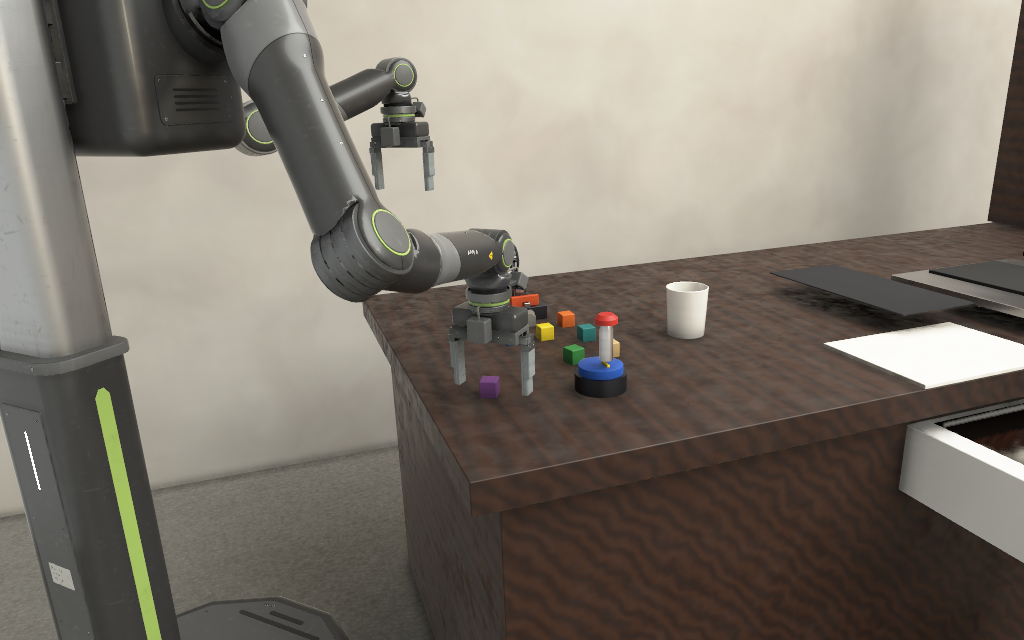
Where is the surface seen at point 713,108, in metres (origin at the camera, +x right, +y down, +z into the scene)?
(0.757, -0.795, 2.709)

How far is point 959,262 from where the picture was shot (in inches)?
74.38

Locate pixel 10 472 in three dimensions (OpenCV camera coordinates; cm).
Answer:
(-156.4, 47.6, 224.8)

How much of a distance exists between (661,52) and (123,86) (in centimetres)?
211.3

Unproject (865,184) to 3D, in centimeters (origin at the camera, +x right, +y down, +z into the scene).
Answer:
(149.0, -57.1, 303.7)

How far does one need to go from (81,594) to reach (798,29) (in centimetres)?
284.2

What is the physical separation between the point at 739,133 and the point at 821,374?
1818 mm

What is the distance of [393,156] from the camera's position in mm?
2372

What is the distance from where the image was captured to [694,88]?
2.661 meters

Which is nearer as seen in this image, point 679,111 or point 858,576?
point 858,576

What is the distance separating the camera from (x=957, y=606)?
1352 millimetres

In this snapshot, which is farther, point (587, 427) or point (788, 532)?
point (788, 532)

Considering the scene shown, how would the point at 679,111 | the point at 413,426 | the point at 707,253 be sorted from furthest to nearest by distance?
the point at 707,253 > the point at 679,111 > the point at 413,426

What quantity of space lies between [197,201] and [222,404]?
0.674 metres

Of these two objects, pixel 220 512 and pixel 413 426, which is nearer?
pixel 413 426

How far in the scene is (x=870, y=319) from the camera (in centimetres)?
145.6

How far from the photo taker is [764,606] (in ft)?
3.875

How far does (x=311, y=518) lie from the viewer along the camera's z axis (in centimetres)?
220.2

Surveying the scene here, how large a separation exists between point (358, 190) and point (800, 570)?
3.072 feet

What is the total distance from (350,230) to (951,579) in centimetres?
126.4

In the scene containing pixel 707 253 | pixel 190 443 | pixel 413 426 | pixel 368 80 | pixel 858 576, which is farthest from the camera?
pixel 707 253

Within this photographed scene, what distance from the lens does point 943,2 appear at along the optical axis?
2920mm

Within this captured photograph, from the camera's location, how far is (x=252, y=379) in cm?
241.6
